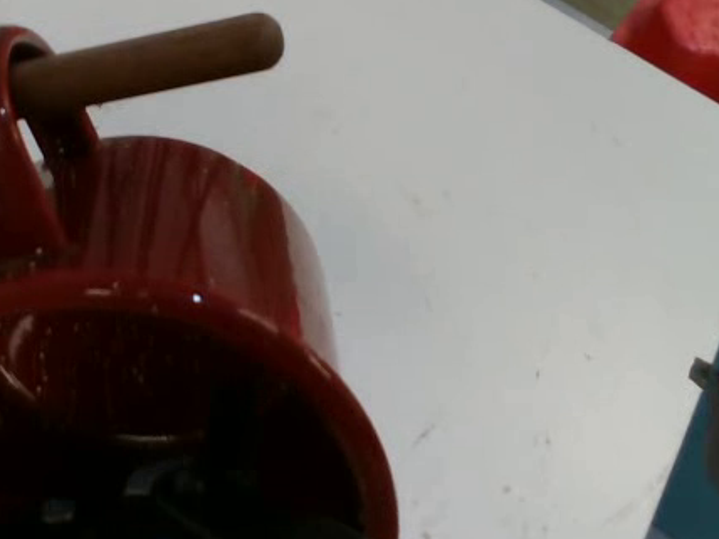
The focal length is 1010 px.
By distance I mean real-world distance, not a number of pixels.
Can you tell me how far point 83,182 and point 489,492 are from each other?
12.91 inches

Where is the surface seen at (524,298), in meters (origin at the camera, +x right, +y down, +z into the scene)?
(0.086, 0.015, 0.537)

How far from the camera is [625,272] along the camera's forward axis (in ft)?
1.85

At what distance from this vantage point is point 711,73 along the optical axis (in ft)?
2.47

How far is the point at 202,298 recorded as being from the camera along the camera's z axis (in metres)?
0.16

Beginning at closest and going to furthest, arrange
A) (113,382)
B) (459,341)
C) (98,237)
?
(98,237) → (113,382) → (459,341)

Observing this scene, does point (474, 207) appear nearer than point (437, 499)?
No

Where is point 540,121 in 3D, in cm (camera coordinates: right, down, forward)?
(10.6, -8.7, 60.5)

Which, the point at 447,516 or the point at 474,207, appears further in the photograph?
the point at 474,207

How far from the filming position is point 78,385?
0.24 meters

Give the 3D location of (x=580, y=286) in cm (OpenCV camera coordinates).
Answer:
(11.7, 0.9, 55.1)

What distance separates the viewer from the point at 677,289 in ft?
1.86

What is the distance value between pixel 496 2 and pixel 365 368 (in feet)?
0.93

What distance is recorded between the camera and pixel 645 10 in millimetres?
786

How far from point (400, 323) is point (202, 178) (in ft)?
1.04

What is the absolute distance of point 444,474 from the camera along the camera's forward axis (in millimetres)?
473

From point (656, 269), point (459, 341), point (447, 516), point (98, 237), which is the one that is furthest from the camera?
point (656, 269)

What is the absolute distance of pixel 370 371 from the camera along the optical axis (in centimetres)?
49.0

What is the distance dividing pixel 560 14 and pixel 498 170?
0.472 ft

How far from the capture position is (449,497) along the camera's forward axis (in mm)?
467

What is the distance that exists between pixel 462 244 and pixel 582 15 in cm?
108.5

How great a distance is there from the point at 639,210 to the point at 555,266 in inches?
2.83
